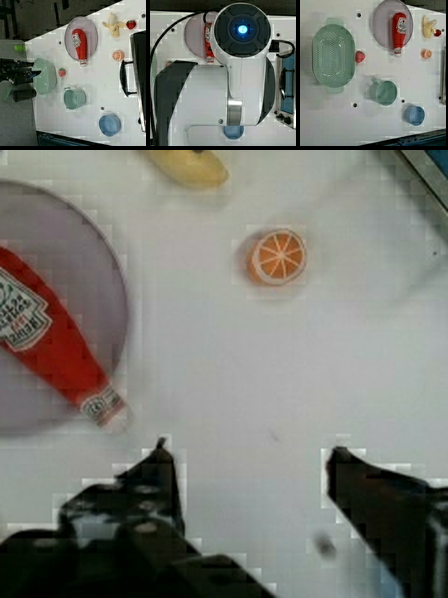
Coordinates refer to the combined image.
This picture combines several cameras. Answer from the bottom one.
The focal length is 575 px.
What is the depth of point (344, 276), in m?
0.569
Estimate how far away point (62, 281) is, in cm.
54.9
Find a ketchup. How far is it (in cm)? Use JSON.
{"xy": [38, 333], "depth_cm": 50.6}
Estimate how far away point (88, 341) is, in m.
0.553
